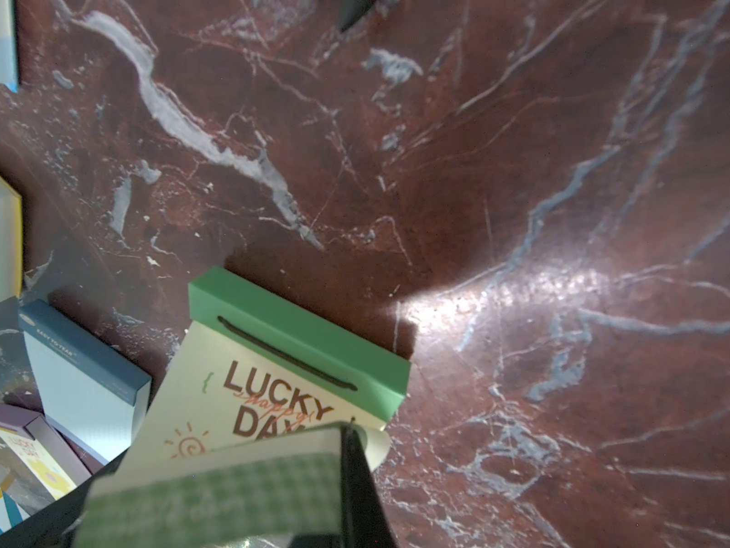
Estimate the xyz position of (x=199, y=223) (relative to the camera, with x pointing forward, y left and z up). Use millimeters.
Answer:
(127, 72, 20)

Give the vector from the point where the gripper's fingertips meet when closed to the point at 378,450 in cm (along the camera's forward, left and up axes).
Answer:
(1.8, -1.2, -1.0)

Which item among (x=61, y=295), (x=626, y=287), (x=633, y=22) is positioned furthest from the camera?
(x=61, y=295)

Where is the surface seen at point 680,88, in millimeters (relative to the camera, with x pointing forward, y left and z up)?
(75, -70, 39)

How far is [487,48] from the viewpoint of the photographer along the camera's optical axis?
0.079 m

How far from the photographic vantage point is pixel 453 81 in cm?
8.4

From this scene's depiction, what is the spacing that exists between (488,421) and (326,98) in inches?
5.08

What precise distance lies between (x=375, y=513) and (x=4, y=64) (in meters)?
0.198

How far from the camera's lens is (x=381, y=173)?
9.9cm

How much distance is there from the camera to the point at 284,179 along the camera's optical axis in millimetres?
108

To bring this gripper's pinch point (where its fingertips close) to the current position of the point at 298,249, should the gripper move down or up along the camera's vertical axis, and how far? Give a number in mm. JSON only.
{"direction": "up", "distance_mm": 58}

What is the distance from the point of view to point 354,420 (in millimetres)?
118

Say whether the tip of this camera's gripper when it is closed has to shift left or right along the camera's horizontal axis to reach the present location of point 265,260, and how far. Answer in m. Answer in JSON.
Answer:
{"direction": "left", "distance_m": 0.034}

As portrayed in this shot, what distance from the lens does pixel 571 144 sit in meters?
0.084

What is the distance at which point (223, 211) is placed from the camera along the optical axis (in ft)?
0.397

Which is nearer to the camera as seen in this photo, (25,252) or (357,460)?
(357,460)

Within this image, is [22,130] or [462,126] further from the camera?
[22,130]

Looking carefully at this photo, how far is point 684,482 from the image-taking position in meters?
0.120

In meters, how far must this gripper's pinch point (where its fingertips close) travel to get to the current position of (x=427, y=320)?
0.051

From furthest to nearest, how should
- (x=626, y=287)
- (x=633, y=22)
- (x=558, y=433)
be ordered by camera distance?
(x=558, y=433)
(x=626, y=287)
(x=633, y=22)

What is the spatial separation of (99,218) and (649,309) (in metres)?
0.223

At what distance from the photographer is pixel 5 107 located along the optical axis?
0.417 ft

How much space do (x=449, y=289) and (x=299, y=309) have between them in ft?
0.194

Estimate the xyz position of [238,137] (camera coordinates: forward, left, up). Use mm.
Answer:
(106, 46, 45)

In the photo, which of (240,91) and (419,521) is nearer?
(240,91)

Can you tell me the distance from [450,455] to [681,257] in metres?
0.109

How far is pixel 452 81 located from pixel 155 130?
0.110 meters
